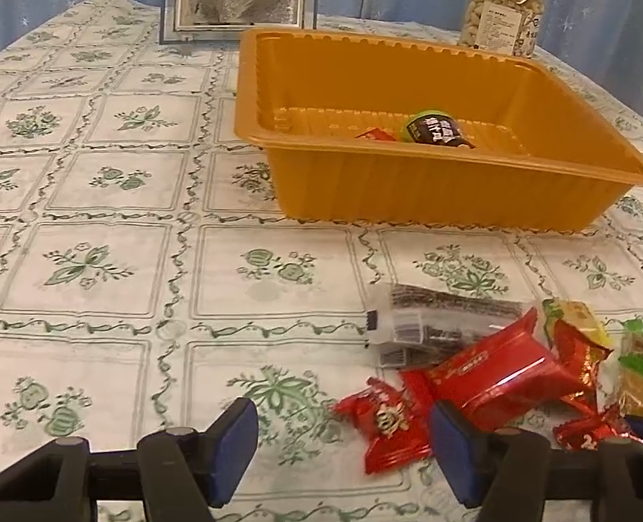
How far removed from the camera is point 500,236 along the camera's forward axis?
12.16 inches

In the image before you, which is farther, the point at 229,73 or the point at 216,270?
the point at 229,73

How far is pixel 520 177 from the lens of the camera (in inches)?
10.71

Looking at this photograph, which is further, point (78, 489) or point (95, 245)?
point (95, 245)

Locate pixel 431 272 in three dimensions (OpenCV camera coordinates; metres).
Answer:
(0.060, 0.006, 0.272)

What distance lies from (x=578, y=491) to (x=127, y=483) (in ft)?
0.282

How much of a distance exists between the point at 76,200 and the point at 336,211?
16.0cm

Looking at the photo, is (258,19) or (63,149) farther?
(258,19)

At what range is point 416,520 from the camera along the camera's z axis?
16.3 centimetres

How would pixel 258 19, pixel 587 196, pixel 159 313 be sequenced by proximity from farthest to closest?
pixel 258 19 → pixel 587 196 → pixel 159 313

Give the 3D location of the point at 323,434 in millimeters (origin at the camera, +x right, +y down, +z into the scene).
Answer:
(1, 67, 189)

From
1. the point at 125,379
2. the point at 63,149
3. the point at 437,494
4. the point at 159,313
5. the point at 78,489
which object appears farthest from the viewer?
the point at 63,149

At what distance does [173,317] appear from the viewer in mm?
226

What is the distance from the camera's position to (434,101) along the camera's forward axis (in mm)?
427

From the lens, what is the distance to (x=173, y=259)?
0.256 meters

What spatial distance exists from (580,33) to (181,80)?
2.803 ft

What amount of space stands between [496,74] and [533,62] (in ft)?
0.143

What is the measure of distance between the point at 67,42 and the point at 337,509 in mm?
598

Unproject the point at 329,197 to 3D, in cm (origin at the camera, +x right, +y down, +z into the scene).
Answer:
(0.5, -3.5, 28.1)

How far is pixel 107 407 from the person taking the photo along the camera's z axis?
18.4 centimetres

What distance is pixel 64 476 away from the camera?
7.5 cm

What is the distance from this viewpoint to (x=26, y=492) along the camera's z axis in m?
0.072

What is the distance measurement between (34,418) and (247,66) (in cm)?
24.2
